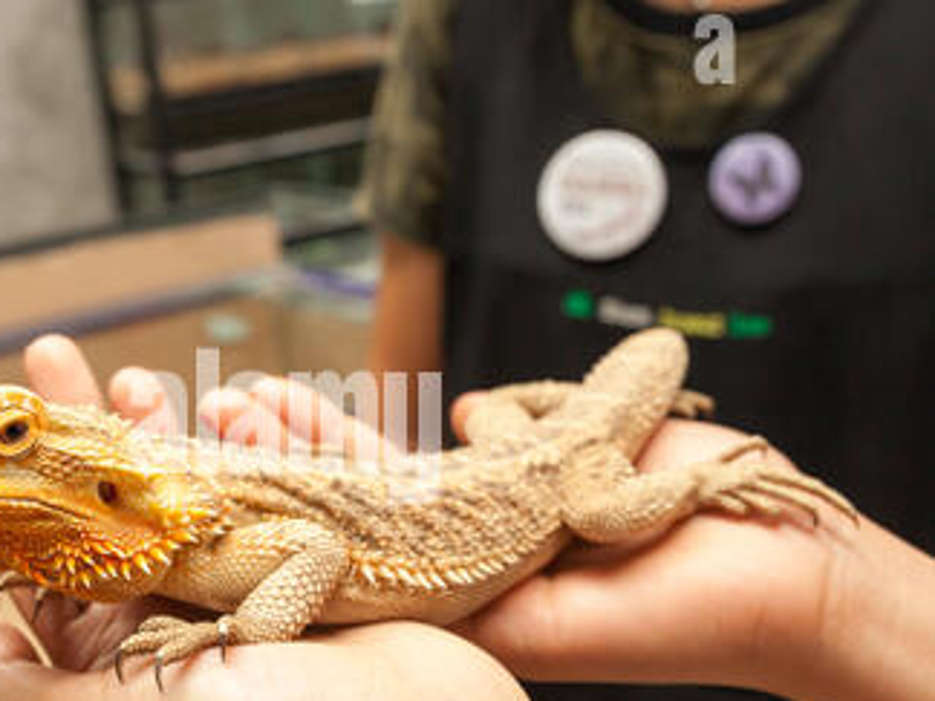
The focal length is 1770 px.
Looking at this photo, what's the depth of the round pin badge at (x=601, y=194)?
1. 1172 mm
2. 752 mm

2. 752 mm

Identify the one closer to the camera: the spot at pixel (x=402, y=690) or the purple round badge at (x=754, y=180).
1. the spot at pixel (x=402, y=690)
2. the purple round badge at (x=754, y=180)

1. the spot at pixel (x=402, y=690)

Which of these is closer to the viewer: the spot at pixel (x=105, y=494) or the spot at pixel (x=477, y=79)?
1. the spot at pixel (x=477, y=79)
2. the spot at pixel (x=105, y=494)

2. the spot at pixel (x=105, y=494)

Distance from the round pin badge at (x=601, y=194) to the spot at pixel (x=477, y=79)?
1. 137 mm
2. 79 mm

2. 79 mm

What's the camera depth reading for the spot at pixel (x=44, y=298)?
1. 848 mm
2. 507 mm
3. 303 mm
4. 182 mm

1. 848 mm

What's the as-the-crow-flies distance from the spot at pixel (x=105, y=494) to the purple round badge at (x=754, y=180)?
1. 303 mm
2. 921 mm
3. 529 mm

1. 303 mm

